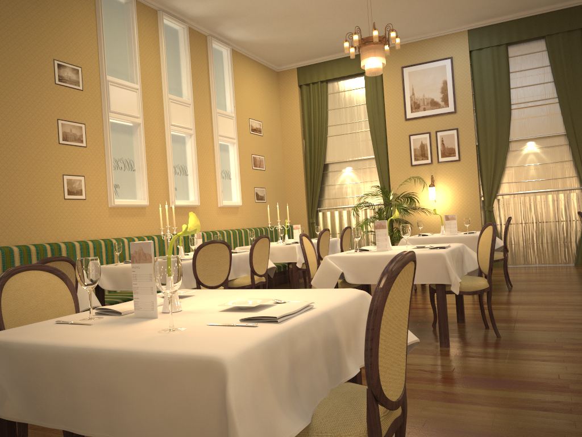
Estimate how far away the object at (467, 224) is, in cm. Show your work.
Edges: (467, 216), (467, 234)
Physical span ≈ 23.6 cm
Span in the image = 234 - 216 = 18 px
Focal length ≈ 500 px
Distance from the camera = focal length × physical span / span in the image = 500 × 23.6 / 18 = 655.6 cm
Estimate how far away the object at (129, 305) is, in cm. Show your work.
Edges: (96, 313), (163, 301)
Physical span ≈ 27.9 cm
Span in the image = √((163 - 96)² + (313 - 301)²) = 68 px
Distance from the camera = focal length × physical span / span in the image = 500 × 27.9 / 68 = 205.1 cm
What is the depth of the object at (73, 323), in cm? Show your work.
Edges: (55, 322), (91, 324)
Physical span ≈ 12.9 cm
Span in the image = √((91 - 55)² + (324 - 322)²) = 36 px
Distance from the camera = focal length × physical span / span in the image = 500 × 12.9 / 36 = 179.2 cm
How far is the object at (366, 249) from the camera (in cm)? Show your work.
Edges: (358, 249), (376, 248)
Physical span ≈ 17.1 cm
Span in the image = √((376 - 358)² + (249 - 248)²) = 18 px
Distance from the camera = focal length × physical span / span in the image = 500 × 17.1 / 18 = 475.0 cm
